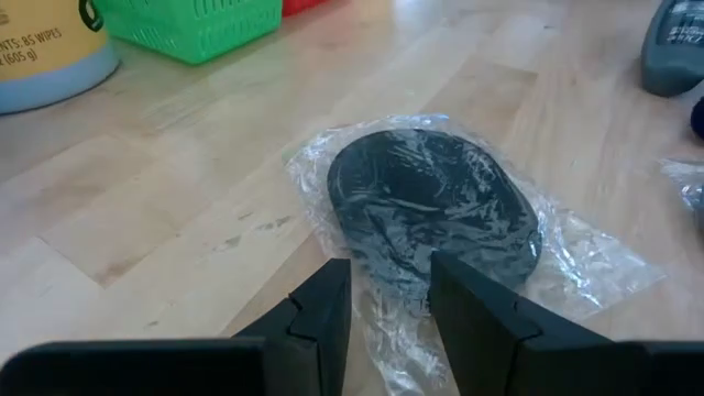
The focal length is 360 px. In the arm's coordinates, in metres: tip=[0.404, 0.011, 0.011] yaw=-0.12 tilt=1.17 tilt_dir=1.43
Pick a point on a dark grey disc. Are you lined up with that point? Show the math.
Dark grey disc: pixel (432, 206)
Going straight down, the gripper lands at: (382, 294)
Offset right in the picture ~ 0.021 m
Offset up in the picture ~ 0.037 m
Picture right, in the arm's axes = (cos(yaw), sin(yaw)) = (cos(-0.12), sin(-0.12)) = (0.993, -0.120)
Picture up, in the arm's axes = (-sin(yaw), cos(yaw)) = (0.120, 0.993)
Move = offset right * picture right + offset up * picture up = 0.021 * (0.993, -0.120) + 0.037 * (0.120, 0.993) = (0.025, 0.034) m
Goal = tip + move = (0.404, 0.011) + (0.025, 0.034) = (0.429, 0.045) m
Length of the move = sqrt(0.025**2 + 0.034**2) = 0.042 m
Lined up (within 0.02 m)? 0.042 >= 0.02, so no
